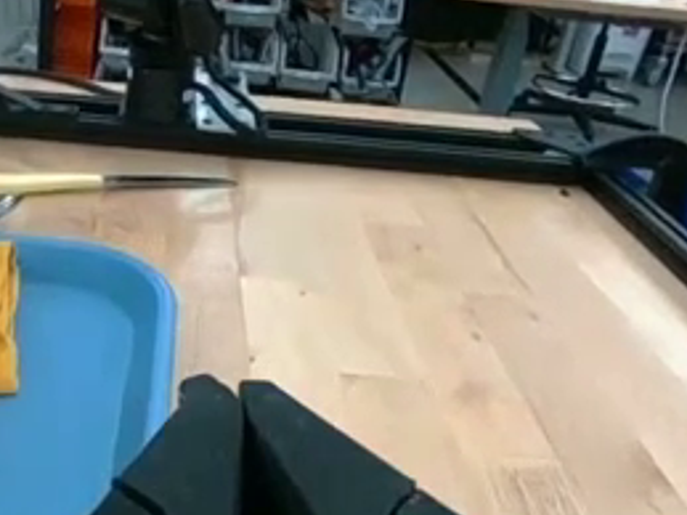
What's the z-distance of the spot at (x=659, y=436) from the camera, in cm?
~47.3 cm
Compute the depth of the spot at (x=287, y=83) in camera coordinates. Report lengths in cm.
~239.9 cm
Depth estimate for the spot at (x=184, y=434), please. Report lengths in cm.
~8.4 cm
